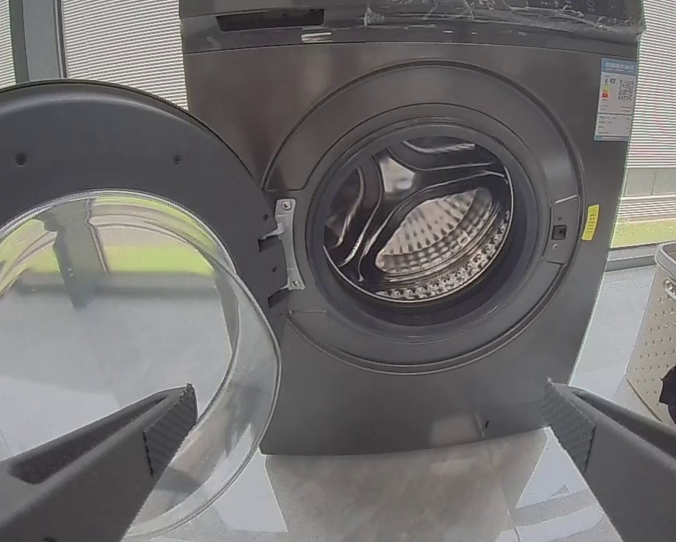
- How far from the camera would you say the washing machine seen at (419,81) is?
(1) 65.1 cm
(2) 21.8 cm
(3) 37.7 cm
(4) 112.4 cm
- (3) 37.7 cm
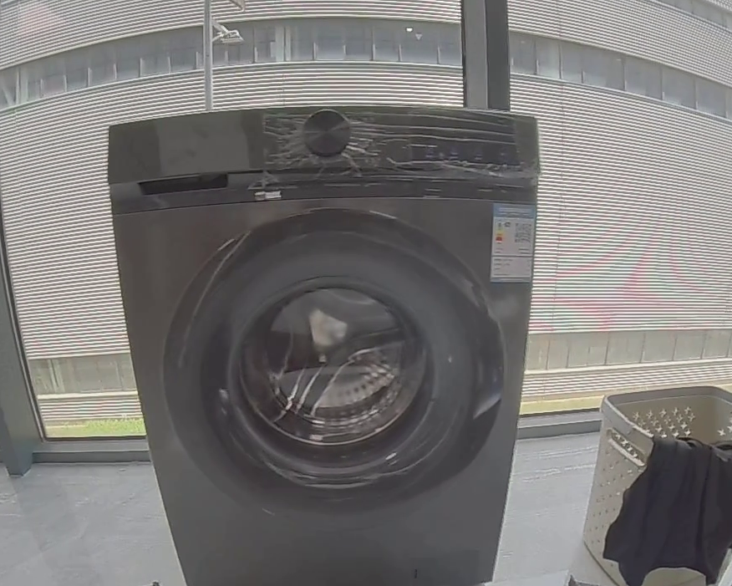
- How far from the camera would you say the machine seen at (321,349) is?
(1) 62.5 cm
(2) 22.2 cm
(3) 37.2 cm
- (1) 62.5 cm
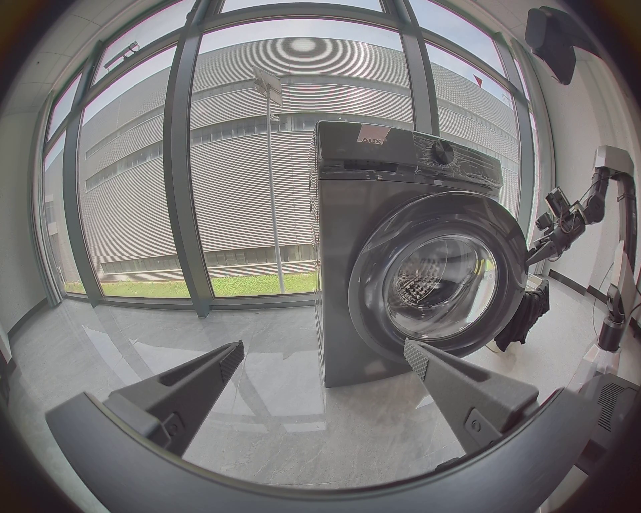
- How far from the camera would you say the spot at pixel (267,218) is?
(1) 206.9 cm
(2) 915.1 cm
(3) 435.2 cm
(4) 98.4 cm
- (4) 98.4 cm
